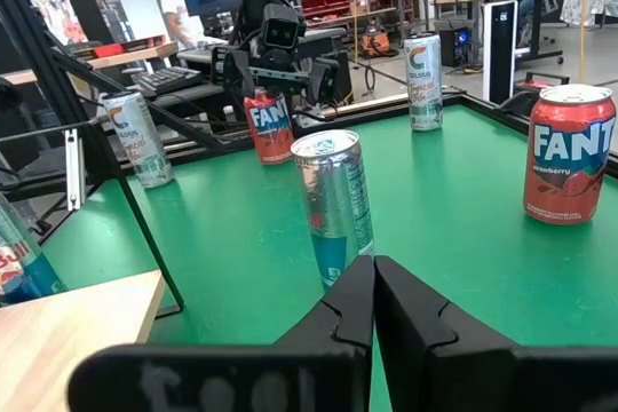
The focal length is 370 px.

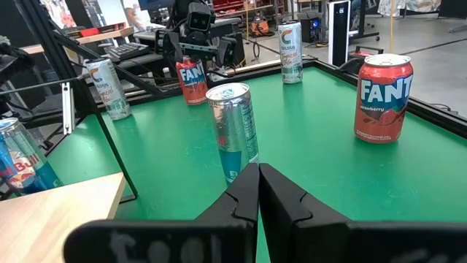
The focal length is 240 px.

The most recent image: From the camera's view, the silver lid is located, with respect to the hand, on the right.
